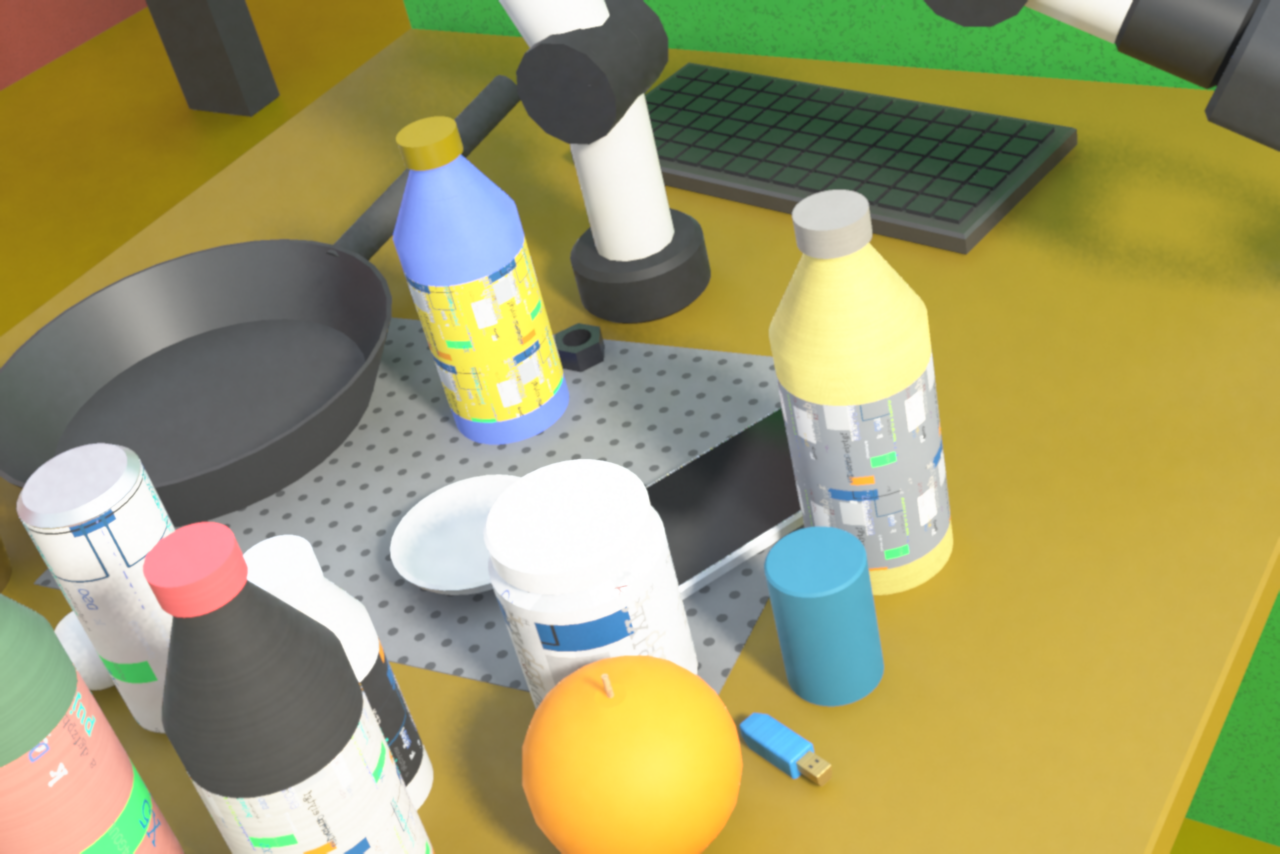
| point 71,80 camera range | 135.1 in. |
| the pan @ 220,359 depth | 38.7 in. |
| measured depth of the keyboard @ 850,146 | 39.7 in. |
